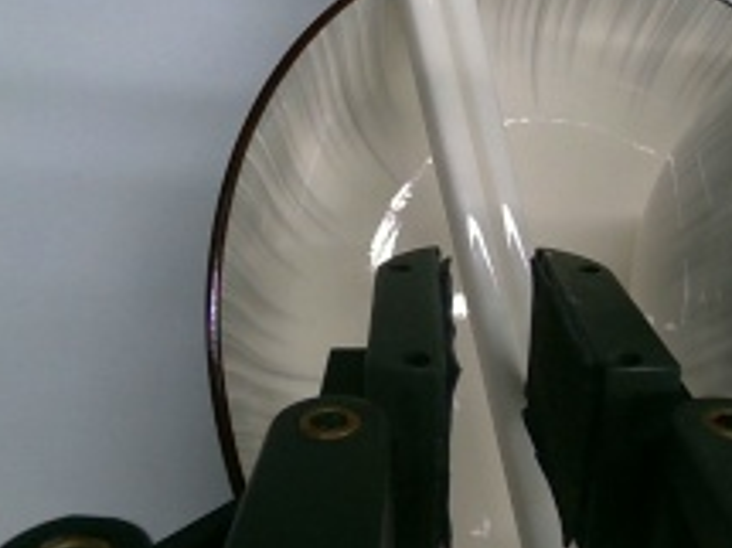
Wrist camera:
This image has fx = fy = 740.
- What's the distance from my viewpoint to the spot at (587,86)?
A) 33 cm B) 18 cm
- B
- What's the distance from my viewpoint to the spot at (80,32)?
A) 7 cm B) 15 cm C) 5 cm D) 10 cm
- B
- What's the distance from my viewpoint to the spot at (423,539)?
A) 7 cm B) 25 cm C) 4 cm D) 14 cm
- A
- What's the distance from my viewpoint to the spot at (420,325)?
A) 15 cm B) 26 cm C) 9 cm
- C
